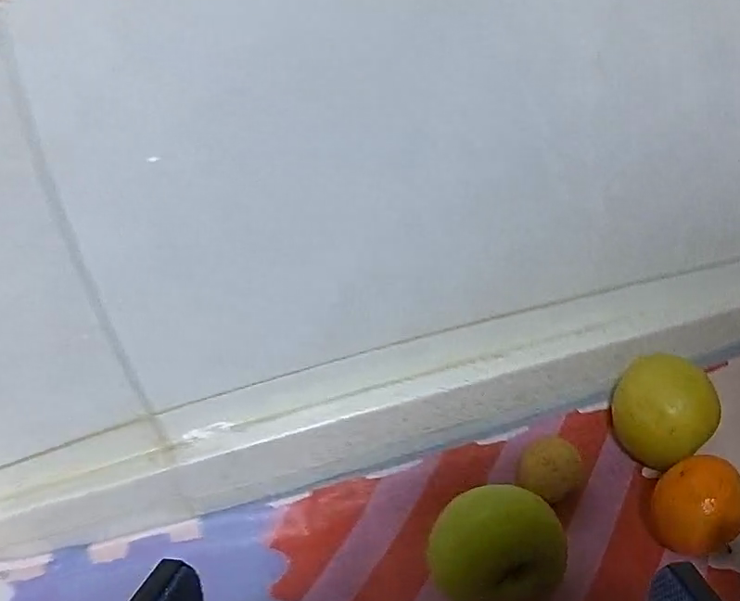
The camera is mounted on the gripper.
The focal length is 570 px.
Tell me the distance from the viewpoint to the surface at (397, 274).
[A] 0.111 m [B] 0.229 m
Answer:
[B] 0.229 m
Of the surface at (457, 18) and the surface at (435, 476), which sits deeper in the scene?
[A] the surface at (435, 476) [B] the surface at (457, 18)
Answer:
[A] the surface at (435, 476)
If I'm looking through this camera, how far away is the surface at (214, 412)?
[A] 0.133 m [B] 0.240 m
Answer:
[B] 0.240 m
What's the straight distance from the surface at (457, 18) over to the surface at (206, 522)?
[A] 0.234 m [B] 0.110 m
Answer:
[A] 0.234 m
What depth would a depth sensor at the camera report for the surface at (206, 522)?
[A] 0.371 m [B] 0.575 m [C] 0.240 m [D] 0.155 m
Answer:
[C] 0.240 m
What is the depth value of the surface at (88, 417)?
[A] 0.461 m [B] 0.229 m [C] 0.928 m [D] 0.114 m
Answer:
[B] 0.229 m
